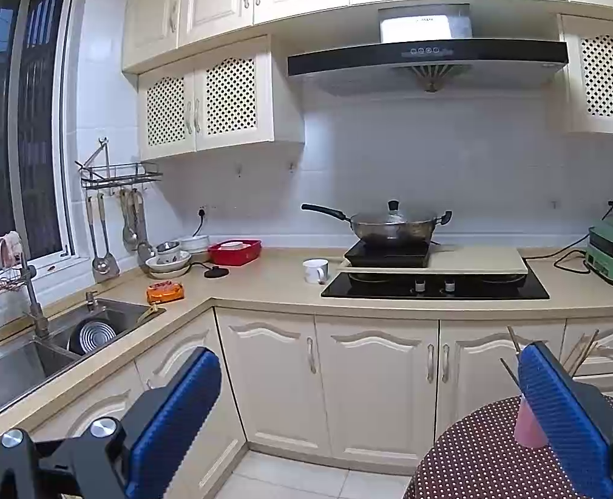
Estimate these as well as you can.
* **true distance the spot at x=376, y=183 to the spot at x=528, y=214 (m):** 0.7
* **the spot at x=582, y=498 range from camera (m):** 0.4
* **depth of the white mug (m):** 1.3
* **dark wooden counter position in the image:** no dark wooden counter in this image
* **red dish (x, y):** x=235, y=251
